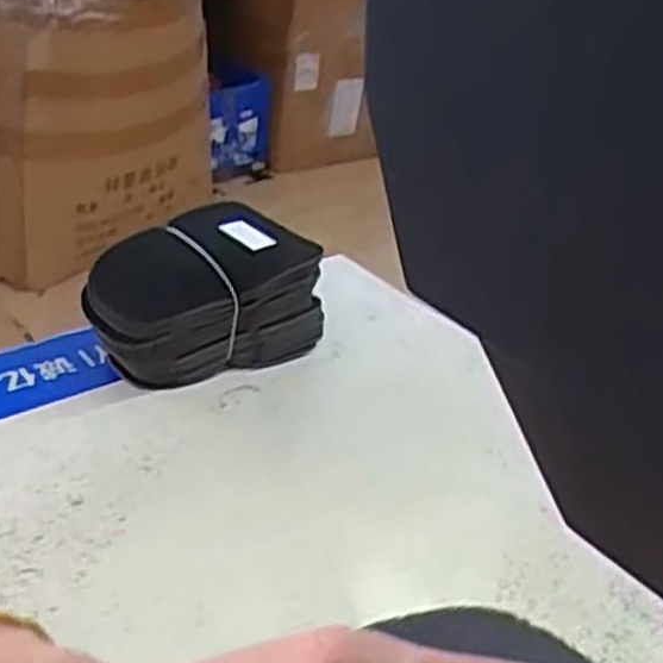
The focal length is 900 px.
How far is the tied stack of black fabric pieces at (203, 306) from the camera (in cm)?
62.6
